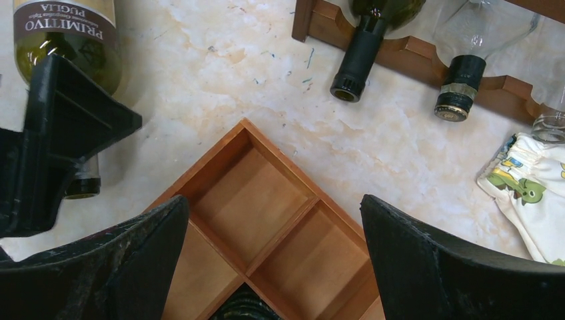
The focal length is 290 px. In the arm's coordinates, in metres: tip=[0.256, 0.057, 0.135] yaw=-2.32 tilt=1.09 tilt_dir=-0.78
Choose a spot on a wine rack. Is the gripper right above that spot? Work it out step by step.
Wine rack: pixel (406, 56)
Going straight down, the gripper lands at: (268, 212)
Error right in the picture ~ 0.127 m
Error up in the picture ~ 0.144 m
Picture right, in the arm's axes = (cos(yaw), sin(yaw)) = (cos(-2.32), sin(-2.32)) = (-0.681, -0.732)
Picture up, in the arm's axes = (-sin(yaw), cos(yaw)) = (0.732, -0.681)
Move = error right * picture right + error up * picture up = 0.127 * (-0.681, -0.732) + 0.144 * (0.732, -0.681) = (0.019, -0.191) m
Goal = tip + move = (0.256, 0.057) + (0.019, -0.191) = (0.275, -0.134) m
Distance to move = sqrt(0.019**2 + (-0.191)**2) = 0.192 m
Lined up (within 0.02 m)? 0.192 >= 0.02, so no
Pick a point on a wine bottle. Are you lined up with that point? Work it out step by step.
Wine bottle: pixel (487, 25)
Going straight down, the gripper lands at: (268, 212)
Error right in the picture ~ 0.191 m
Error up in the picture ~ 0.164 m
Picture right, in the arm's axes = (cos(yaw), sin(yaw)) = (cos(-2.32), sin(-2.32)) = (-0.681, -0.732)
Picture up, in the arm's axes = (-sin(yaw), cos(yaw)) = (0.732, -0.681)
Move = error right * picture right + error up * picture up = 0.191 * (-0.681, -0.732) + 0.164 * (0.732, -0.681) = (-0.010, -0.251) m
Goal = tip + move = (0.256, 0.057) + (-0.010, -0.251) = (0.246, -0.194) m
Distance to move = sqrt((-0.010)**2 + (-0.251)**2) = 0.251 m
Lined up (within 0.02 m)? 0.251 >= 0.02, so no
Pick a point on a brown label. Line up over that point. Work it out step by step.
Brown label: pixel (65, 17)
Going straight down, the gripper lands at: (268, 212)
Error right in the picture ~ -0.157 m
Error up in the picture ~ 0.139 m
Picture right, in the arm's axes = (cos(yaw), sin(yaw)) = (cos(-2.32), sin(-2.32)) = (-0.681, -0.732)
Picture up, in the arm's axes = (-sin(yaw), cos(yaw)) = (0.732, -0.681)
Move = error right * picture right + error up * picture up = -0.157 * (-0.681, -0.732) + 0.139 * (0.732, -0.681) = (0.209, 0.020) m
Goal = tip + move = (0.256, 0.057) + (0.209, 0.020) = (0.465, 0.077) m
Distance to move = sqrt(0.209**2 + 0.020**2) = 0.210 m
Lined up already (within 0.02 m)? 0.210 >= 0.02, so no
